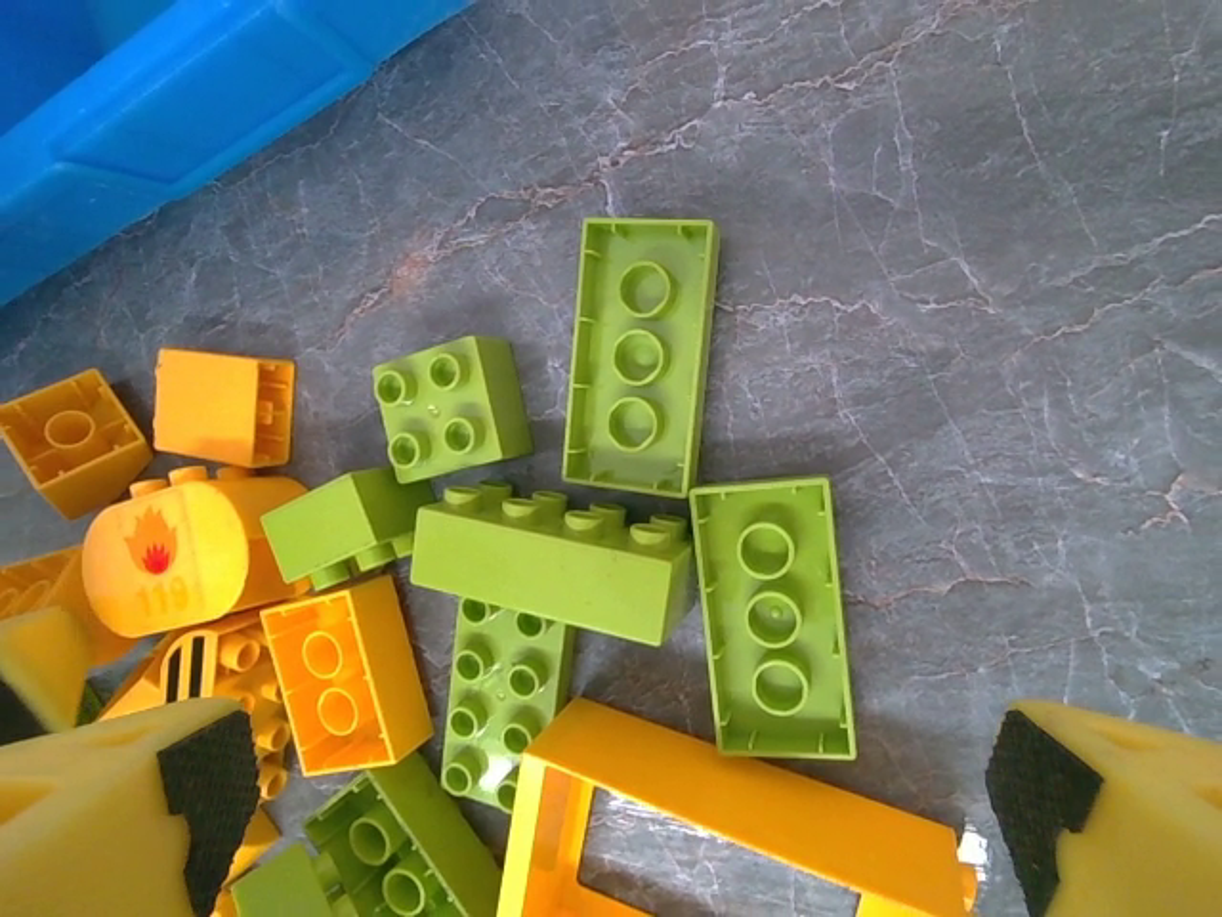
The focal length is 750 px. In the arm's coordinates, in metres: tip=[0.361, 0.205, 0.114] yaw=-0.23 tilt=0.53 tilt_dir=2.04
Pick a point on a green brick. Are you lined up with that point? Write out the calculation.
Green brick: at (766, 533)
Where the gripper would land: (750, 585)
Gap right in the image ≈ 0.003 m
Gap up in the image ≈ 0.011 m
Image right, in the arm's axes = (cos(yaw), sin(yaw)) = (cos(-0.23), sin(-0.23)) = (0.974, -0.228)
Image up, in the arm's axes = (-sin(yaw), cos(yaw)) = (0.228, 0.974)
Move = gap right · image right + gap up · image up = 0.003 · (0.974, -0.228) + 0.011 · (0.228, 0.974) = (0.005, 0.010) m
Target = tip + move = (0.361, 0.205) + (0.005, 0.010) = (0.366, 0.215) m
Length of the move = √(0.005² + 0.010²) = 0.011 m
Lined up (within 0.02 m)? 0.011 < 0.02, so yes
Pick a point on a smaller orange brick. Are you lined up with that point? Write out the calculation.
Smaller orange brick: at (222, 405)
Where the gripper would land: (750, 585)
Gap right in the image ≈ -0.152 m
Gap up in the image ≈ 0.041 m
Image right, in the arm's axes = (cos(yaw), sin(yaw)) = (cos(-0.23), sin(-0.23)) = (0.974, -0.228)
Image up, in the arm's axes = (-sin(yaw), cos(yaw)) = (0.228, 0.974)
Move = gap right · image right + gap up · image up = -0.152 · (0.974, -0.228) + 0.041 · (0.228, 0.974) = (-0.139, 0.075) m
Target = tip + move = (0.361, 0.205) + (-0.139, 0.075) = (0.222, 0.280) m
Length of the move = √((-0.139)² + 0.075²) = 0.158 m
Lined up (within 0.02 m)? 0.158 ≥ 0.02, so no
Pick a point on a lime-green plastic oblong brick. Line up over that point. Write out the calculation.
Lime-green plastic oblong brick: at (592, 572)
Where the gripper would land: (750, 585)
Gap right in the image ≈ -0.031 m
Gap up in the image ≈ 0.005 m
Image right, in the arm's axes = (cos(yaw), sin(yaw)) = (cos(-0.23), sin(-0.23)) = (0.974, -0.228)
Image up, in the arm's axes = (-sin(yaw), cos(yaw)) = (0.228, 0.974)
Move = gap right · image right + gap up · image up = -0.031 · (0.974, -0.228) + 0.005 · (0.228, 0.974) = (-0.029, 0.012) m
Target = tip + move = (0.361, 0.205) + (-0.029, 0.012) = (0.332, 0.217) m
Length of the move = √((-0.029)² + 0.012²) = 0.031 m
Lined up before moving (within 0.02 m)? 0.031 ≥ 0.02, so no
